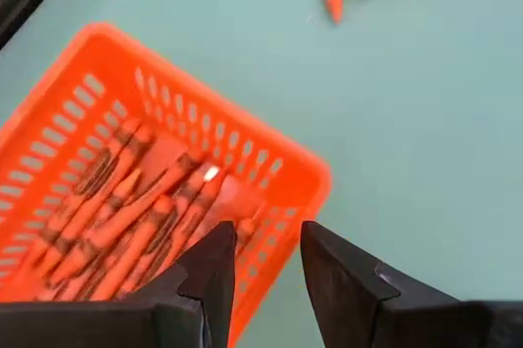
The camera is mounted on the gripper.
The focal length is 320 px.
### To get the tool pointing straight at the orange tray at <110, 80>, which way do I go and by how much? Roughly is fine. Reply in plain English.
Translate 7 cm left and 5 cm up.

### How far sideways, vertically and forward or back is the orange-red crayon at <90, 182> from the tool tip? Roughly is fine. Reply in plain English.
8 cm left, 0 cm up and 5 cm forward.

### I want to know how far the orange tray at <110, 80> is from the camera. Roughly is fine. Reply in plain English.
I'd estimate 14 cm.

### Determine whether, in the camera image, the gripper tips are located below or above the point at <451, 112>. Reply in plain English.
In the camera image, the gripper tips are below the point at <451, 112>.

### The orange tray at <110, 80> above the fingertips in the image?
Yes.

